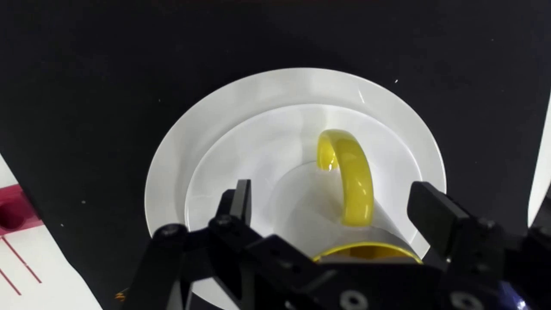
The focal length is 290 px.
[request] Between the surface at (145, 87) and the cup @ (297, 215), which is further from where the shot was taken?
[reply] the surface at (145, 87)
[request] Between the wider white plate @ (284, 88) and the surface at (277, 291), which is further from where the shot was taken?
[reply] the wider white plate @ (284, 88)
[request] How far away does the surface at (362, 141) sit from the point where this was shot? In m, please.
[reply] 0.216 meters
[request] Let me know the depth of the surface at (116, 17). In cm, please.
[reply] 20.0 centimeters
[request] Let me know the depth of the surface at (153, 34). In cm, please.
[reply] 20.4 centimeters
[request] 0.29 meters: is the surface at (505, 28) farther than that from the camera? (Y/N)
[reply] N
